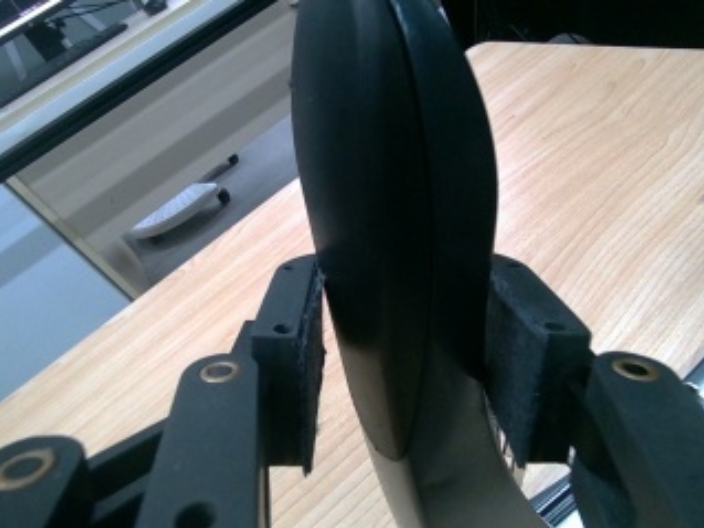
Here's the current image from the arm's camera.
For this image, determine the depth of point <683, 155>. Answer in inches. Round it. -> Estimated at 14 in.
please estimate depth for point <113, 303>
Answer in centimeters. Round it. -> Estimated at 145 cm.
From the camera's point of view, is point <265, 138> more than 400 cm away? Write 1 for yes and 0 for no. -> 0
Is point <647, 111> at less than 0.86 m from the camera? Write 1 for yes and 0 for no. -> 1
